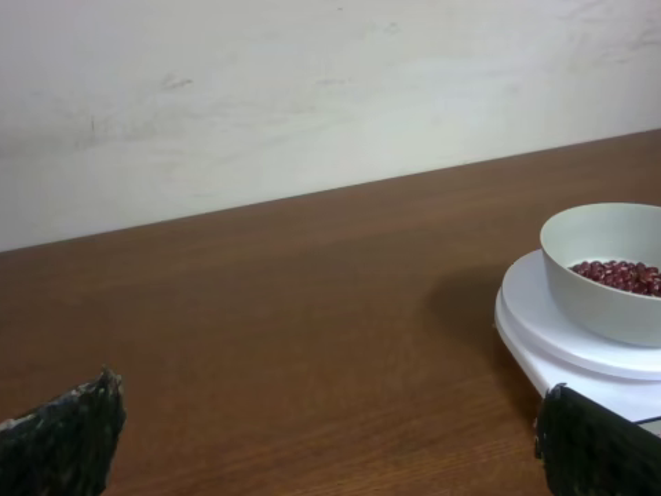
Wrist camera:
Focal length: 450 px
(1) Could you tell me how far apart the surface at (419, 61) and the surface at (233, 130) really are? (Unit: mm) Number only.
Solution: 257
(2) Quick one: depth of the surface at (201, 31)? (Unit: mm) Number only.
Solution: 516
(3) How far does the camera sit from the surface at (574, 65)? (Unit: mm) Number only.
Solution: 623
(4) In three-dimensional space, how far apart are the surface at (574, 65) and the surface at (48, 182)? (Unit: mm) Number only.
Solution: 722
(5) The surface at (419, 61) or the surface at (262, 307): which one is nearer the camera?
Solution: surface at (262, 307)
(6) the surface at (233, 130) further than 1000 mm from cam
Reply YES or NO.
Solution: NO
(7) How far back from the lens is the surface at (48, 182)? (Unit: mm) Number only.
Solution: 559
